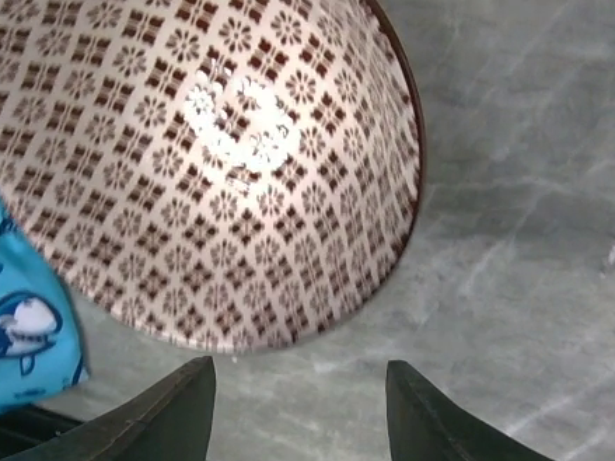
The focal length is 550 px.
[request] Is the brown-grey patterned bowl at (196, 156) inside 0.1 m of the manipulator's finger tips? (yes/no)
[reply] yes
